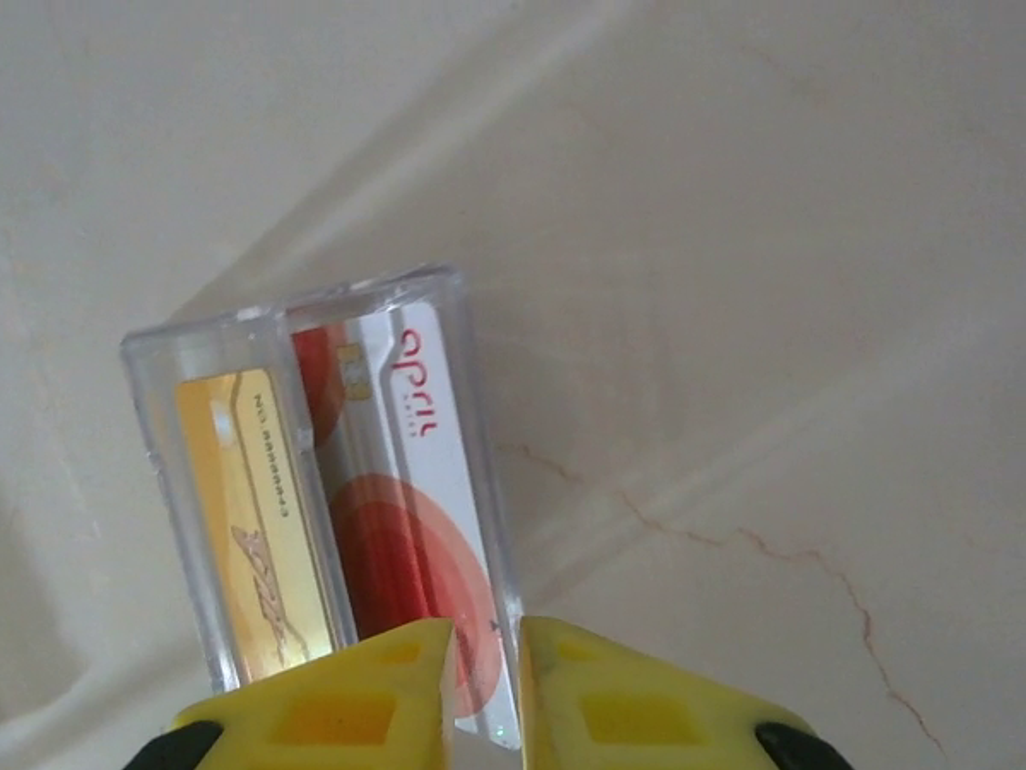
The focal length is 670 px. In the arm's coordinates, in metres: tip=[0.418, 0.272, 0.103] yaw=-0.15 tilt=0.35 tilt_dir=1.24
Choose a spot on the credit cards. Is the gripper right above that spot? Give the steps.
Credit cards: pixel (399, 515)
Going straight down, the gripper lands at: (477, 575)
Gap right in the image ~ -0.014 m
Gap up in the image ~ 0.008 m
Image right, in the arm's axes = (cos(yaw), sin(yaw)) = (cos(-0.15), sin(-0.15)) = (0.989, -0.149)
Image up, in the arm's axes = (-sin(yaw), cos(yaw)) = (0.149, 0.989)
Move = gap right * image right + gap up * image up = -0.014 * (0.989, -0.149) + 0.008 * (0.149, 0.989) = (-0.013, 0.010) m
New position = tip + move = (0.418, 0.272) + (-0.013, 0.010) = (0.405, 0.282) m
Distance to move = sqrt((-0.013)**2 + 0.010**2) = 0.016 m
Lined up (within 0.02 m)? 0.016 < 0.02, so yes
